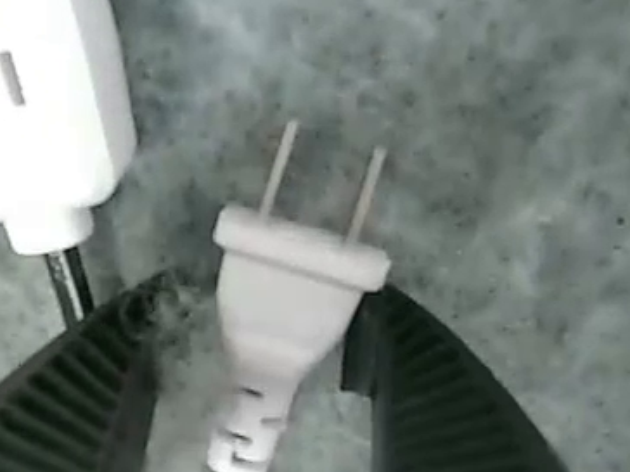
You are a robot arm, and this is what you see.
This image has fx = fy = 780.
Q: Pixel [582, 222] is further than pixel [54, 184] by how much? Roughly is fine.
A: Around 1 in, I think.
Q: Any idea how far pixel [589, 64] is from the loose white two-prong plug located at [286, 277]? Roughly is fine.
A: My estimate is 2 in.
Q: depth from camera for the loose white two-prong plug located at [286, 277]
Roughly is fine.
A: About 4 in from the camera.
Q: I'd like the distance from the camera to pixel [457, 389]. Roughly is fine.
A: I'd say 4 in.
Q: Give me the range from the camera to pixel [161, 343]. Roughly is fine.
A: I'd say 5 in.
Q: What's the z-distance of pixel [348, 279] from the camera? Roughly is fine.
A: Roughly 4 in.
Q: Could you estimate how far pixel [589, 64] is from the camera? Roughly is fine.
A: 4 in from the camera.
